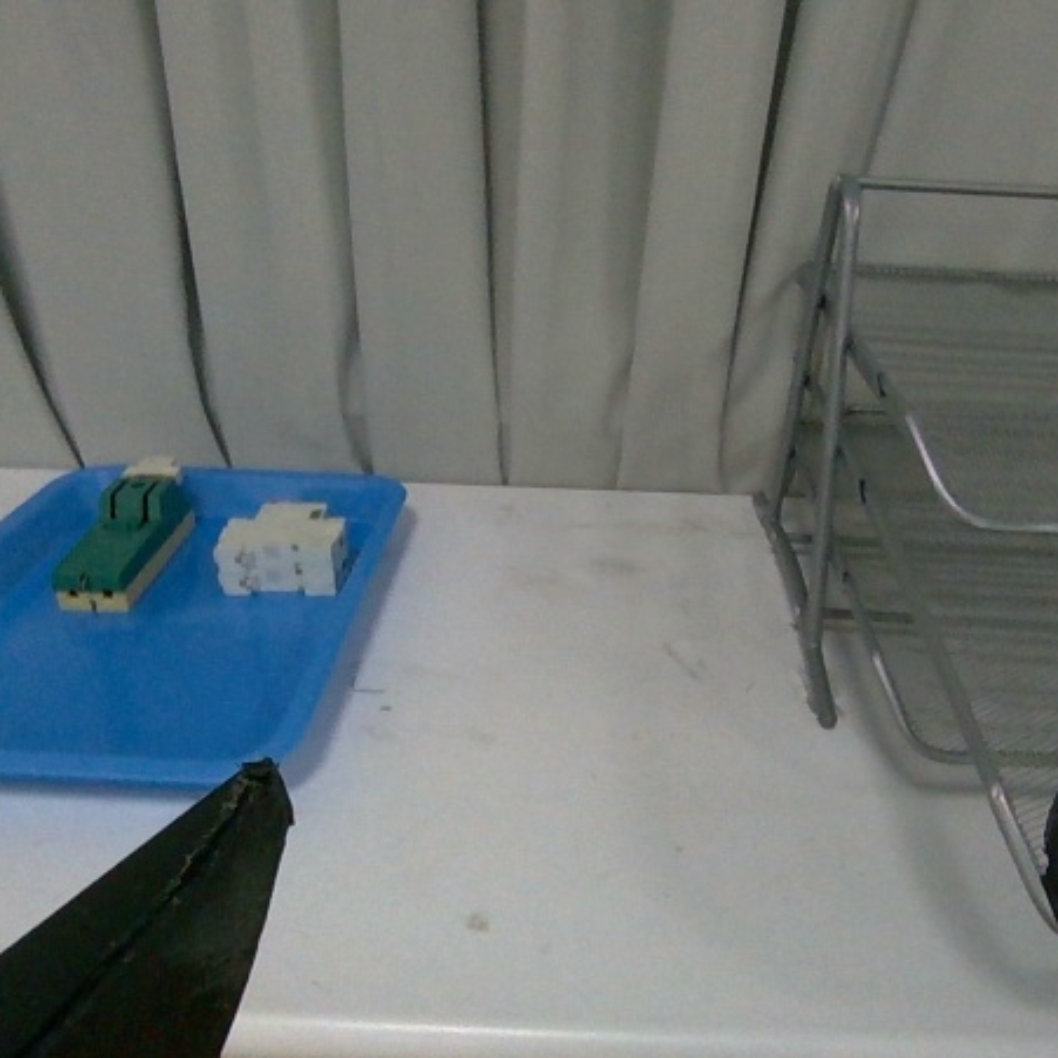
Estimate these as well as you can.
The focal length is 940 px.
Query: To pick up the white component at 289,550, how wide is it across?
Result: 8 centimeters
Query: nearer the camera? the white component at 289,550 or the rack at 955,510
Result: the rack
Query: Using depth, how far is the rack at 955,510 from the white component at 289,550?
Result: 40 centimeters
